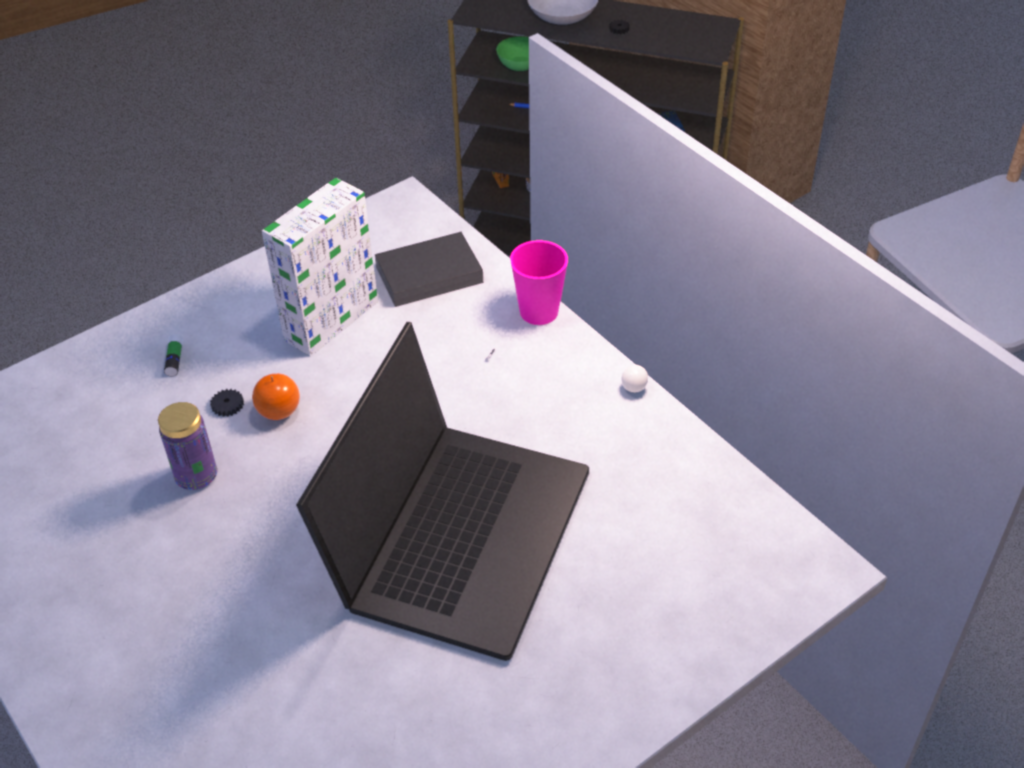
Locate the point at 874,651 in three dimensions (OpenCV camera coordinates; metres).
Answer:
(0.638, 0.471, 2.306)

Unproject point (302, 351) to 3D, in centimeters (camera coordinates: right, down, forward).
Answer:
(-32.0, -5.0, 199.8)

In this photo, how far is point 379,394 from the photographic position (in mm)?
1678

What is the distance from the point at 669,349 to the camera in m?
2.39

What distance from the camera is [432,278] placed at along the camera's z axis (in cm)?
206.4

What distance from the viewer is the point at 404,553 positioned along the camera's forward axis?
1722 millimetres

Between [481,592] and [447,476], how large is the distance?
0.20 meters

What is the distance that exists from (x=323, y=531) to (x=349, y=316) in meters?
0.53

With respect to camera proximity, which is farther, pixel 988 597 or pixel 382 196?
pixel 988 597

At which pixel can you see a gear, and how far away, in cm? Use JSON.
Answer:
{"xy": [227, 402], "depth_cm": 191.6}

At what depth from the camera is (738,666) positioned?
63.38 inches

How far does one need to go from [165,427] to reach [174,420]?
0.02 meters

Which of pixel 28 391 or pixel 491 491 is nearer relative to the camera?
pixel 491 491

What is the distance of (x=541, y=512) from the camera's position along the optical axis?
69.45 inches

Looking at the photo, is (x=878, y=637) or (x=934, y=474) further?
(x=878, y=637)

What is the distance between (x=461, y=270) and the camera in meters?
2.08

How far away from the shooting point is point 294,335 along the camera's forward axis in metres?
1.98

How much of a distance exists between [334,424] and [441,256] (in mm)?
362

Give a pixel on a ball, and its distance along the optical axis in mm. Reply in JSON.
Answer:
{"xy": [634, 378], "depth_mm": 1900}
